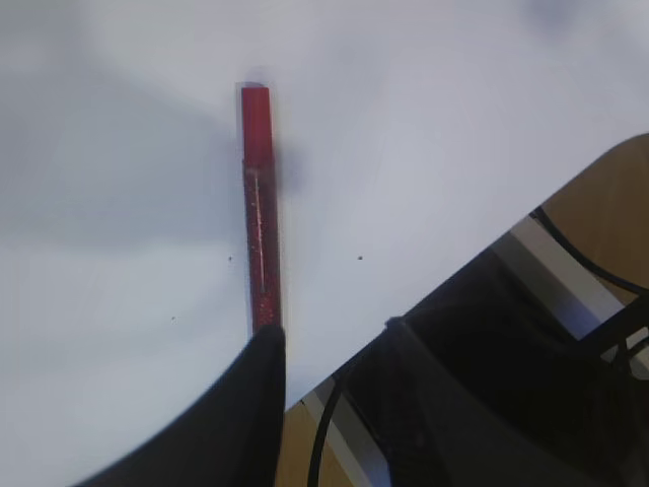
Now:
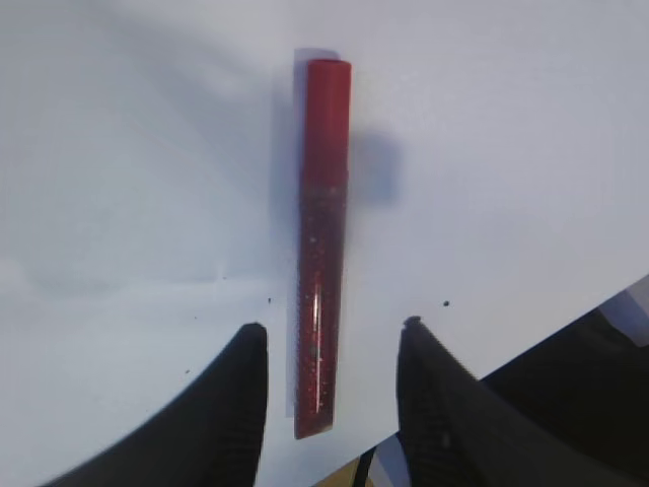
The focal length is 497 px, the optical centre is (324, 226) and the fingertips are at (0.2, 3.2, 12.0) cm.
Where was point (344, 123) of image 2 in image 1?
[266, 126]
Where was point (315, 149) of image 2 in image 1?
[250, 144]
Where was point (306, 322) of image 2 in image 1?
[255, 266]
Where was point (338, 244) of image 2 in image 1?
[272, 207]
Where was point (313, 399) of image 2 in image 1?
[265, 326]
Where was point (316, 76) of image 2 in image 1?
[246, 95]
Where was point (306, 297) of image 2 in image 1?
[253, 248]
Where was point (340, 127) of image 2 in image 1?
[264, 128]
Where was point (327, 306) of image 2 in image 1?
[268, 251]
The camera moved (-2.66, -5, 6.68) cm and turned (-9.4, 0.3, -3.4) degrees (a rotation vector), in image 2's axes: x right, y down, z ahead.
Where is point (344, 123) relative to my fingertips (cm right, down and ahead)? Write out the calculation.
Same point in image 1: (266, 126)
Lens distortion: small
Without the rotation = (266, 126) rotated by (9.4, -0.3, 3.4) degrees = (269, 34)
Parallax in y = 34 - 123 = -89 px
Pixels from centre = 34 - 226 = -192 px
Depth = (focal length × move down - pixels from centre × move ahead) / parallax = (497 × (-5) - (-192) × 6.68) / (-89) = (-2485 - (-1282.56)) / (-89) = -1202.44 / (-89) = 13.5 cm
Right of the camera = (x - centre x) × depth / focal length = (344 - 324) × 13.5 / 497 = 0.5 cm
Down from the camera = (y - centre y) × depth / focal length = (123 - 226) × 13.5 / 497 = -2.8 cm
From the fingertips = (right, down, depth) - fingertips = (0.5, -2.8, 13.5) - (0.2, 3.2, 12.0) = (0.3, -6.0, 1.5) cm
If I closed now, would that point be between the fingertips? no
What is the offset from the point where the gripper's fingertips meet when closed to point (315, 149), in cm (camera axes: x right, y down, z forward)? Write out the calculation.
Same point in image 1: (250, 144)
Lens distortion: small
Without the rotation = (250, 144) rotated by (9.4, -0.3, 3.4) degrees = (252, 52)
Parallax in y = 52 - 149 = -97 px
Pixels from centre = 52 - 226 = -174 px
Depth = (focal length × move down - pixels from centre × move ahead) / parallax = (497 × (-5) - (-174) × 6.68) / (-97) = (-2485 - (-1162.32)) / (-97) = -1322.68 / (-97) = 13.6 cm
Right of the camera = (x - centre x) × depth / focal length = (315 - 324) × 13.6 / 497 = -0.2 cm
Down from the camera = (y - centre y) × depth / focal length = (149 - 226) × 13.6 / 497 = -2.1 cm
From the fingertips = (right, down, depth) - fingertips = (-0.2, -2.1, 13.6) - (0.2, 3.2, 12.0) = (-0.4, -5.3, 1.6) cm
If I closed now, would that point be between the fingertips? no
